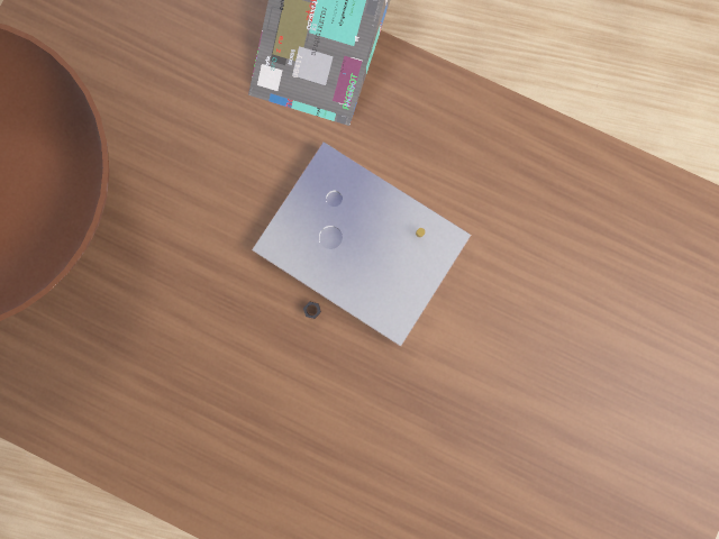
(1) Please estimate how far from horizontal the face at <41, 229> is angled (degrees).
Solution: 2 degrees.
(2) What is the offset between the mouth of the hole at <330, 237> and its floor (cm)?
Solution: 0.4 cm.
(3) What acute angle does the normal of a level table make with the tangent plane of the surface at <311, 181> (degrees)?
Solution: 90 degrees.
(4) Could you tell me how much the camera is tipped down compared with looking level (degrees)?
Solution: 86 degrees.
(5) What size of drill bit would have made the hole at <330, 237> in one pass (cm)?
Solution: 1.4 cm.
